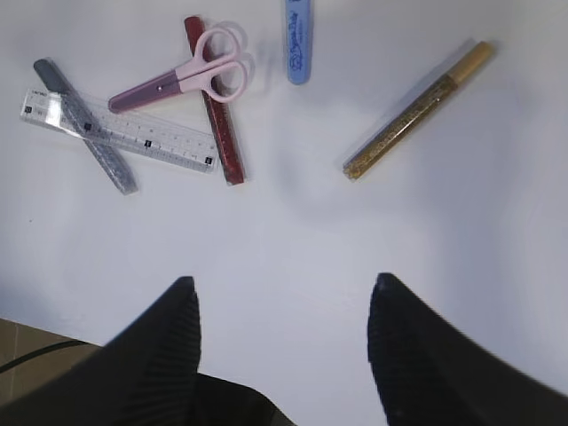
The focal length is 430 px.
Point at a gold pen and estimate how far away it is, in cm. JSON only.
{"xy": [446, 84], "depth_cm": 30.2}
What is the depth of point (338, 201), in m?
0.34
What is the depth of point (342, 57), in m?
0.32
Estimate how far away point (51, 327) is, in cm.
39.8
